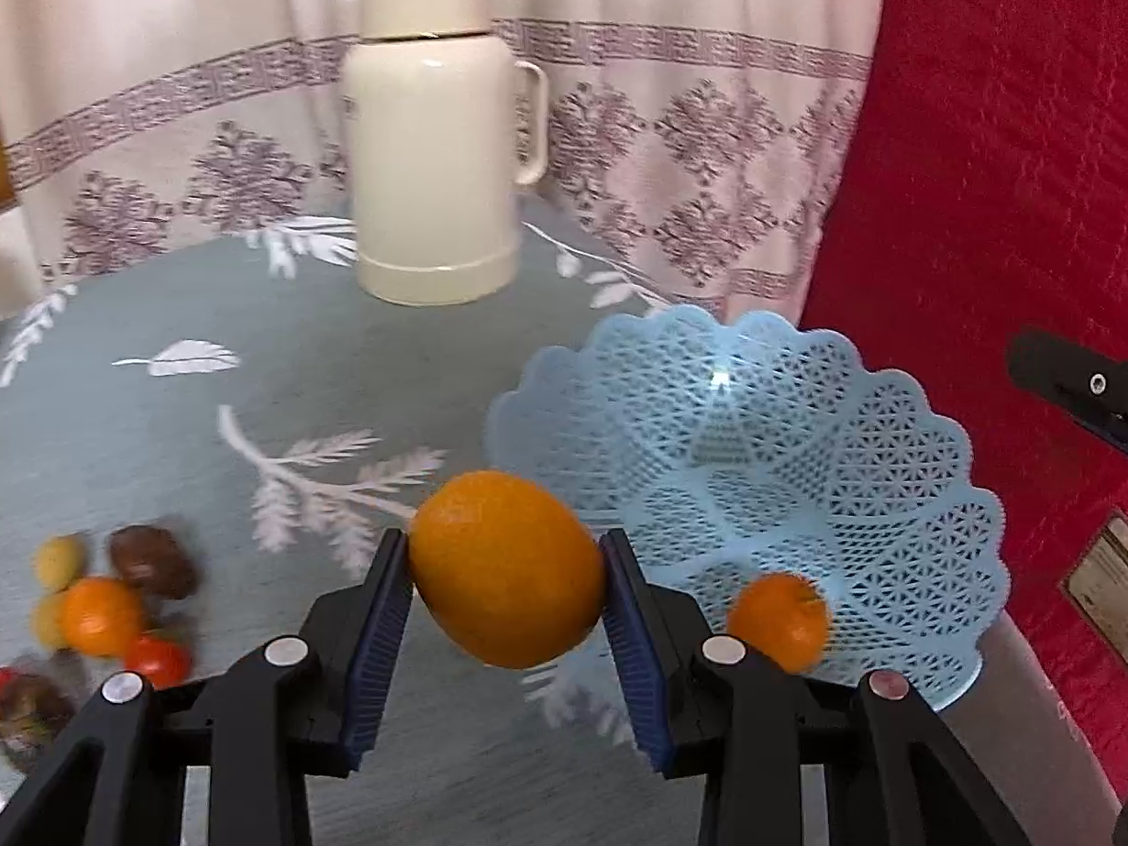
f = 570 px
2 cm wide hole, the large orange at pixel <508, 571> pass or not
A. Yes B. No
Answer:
B
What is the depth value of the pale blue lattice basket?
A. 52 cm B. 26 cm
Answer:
B
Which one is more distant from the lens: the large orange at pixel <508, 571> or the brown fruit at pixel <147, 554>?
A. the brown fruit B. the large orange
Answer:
A
